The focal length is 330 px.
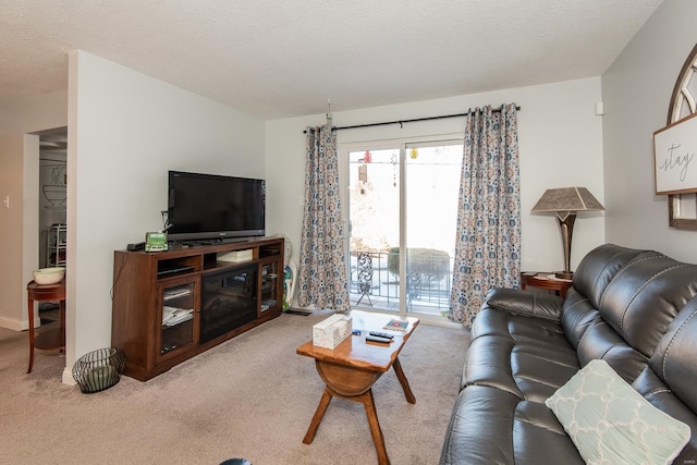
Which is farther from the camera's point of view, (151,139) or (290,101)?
(290,101)

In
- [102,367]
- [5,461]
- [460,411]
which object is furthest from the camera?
[102,367]

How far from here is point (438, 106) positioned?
3.56 meters

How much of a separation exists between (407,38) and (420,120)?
53.7 inches

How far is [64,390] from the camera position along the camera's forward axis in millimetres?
2277

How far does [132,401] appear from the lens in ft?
7.00

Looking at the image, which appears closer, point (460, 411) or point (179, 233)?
point (460, 411)

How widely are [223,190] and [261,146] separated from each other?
1303 mm

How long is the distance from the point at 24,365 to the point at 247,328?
1739mm

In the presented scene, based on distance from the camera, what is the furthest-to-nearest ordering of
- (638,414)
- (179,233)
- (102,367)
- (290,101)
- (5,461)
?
1. (290,101)
2. (179,233)
3. (102,367)
4. (5,461)
5. (638,414)

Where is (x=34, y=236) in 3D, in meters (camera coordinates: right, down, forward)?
(-3.36, 0.05, 3.51)

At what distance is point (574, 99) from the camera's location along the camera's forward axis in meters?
3.04

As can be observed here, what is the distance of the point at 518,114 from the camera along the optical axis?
3.24 m

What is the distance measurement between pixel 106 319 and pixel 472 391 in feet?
9.00

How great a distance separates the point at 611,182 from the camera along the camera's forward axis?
2.80 meters

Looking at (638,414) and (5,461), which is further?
(5,461)

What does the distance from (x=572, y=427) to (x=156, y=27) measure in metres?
3.02

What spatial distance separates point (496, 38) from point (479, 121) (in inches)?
41.6

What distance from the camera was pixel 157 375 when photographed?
247 cm

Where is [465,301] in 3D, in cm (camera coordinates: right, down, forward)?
(120, 70, 337)

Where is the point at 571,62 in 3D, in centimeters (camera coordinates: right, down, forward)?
(182, -139, 268)

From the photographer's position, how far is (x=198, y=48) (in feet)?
7.96

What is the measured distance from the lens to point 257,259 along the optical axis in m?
3.54
